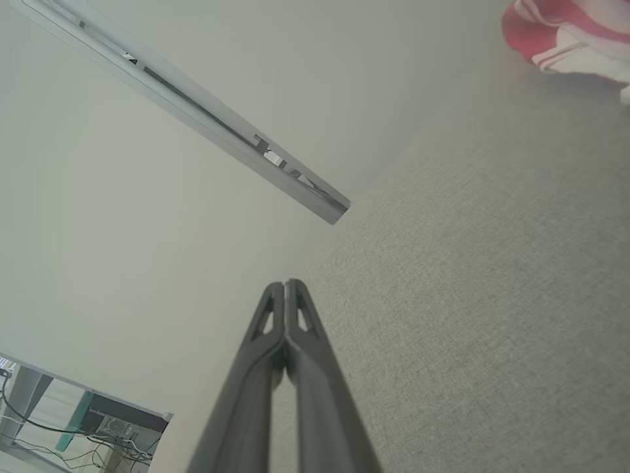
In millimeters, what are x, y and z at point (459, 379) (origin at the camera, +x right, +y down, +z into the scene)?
(76, 76, 178)

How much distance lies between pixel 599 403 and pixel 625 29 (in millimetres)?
195

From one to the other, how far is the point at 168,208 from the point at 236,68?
325mm

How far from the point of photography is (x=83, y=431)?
1.15m

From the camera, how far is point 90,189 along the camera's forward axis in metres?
0.63

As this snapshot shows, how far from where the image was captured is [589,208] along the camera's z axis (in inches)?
6.77

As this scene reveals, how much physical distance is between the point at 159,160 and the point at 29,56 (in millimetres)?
272

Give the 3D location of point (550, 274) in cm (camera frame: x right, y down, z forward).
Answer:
(11.7, 1.9, 17.0)

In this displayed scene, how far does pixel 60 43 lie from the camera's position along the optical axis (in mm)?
489

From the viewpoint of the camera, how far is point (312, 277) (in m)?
0.40

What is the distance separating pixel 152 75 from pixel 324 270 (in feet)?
1.58

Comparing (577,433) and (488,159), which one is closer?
(577,433)

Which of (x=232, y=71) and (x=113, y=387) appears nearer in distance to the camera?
(x=232, y=71)

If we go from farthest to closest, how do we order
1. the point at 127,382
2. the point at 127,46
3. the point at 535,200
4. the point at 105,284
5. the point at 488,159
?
the point at 127,382 > the point at 105,284 > the point at 127,46 > the point at 488,159 > the point at 535,200

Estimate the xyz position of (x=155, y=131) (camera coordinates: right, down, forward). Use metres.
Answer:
(-0.312, -0.207, 0.599)

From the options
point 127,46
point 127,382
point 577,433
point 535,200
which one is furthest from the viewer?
point 127,382

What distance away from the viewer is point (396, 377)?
0.21 meters

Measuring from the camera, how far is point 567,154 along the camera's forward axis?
0.654 ft

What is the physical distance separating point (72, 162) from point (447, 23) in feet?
2.46

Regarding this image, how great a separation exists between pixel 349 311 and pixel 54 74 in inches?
25.38

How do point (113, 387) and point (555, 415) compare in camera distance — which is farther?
point (113, 387)

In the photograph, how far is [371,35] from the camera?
1.845 feet

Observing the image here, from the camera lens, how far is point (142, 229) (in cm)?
70.0
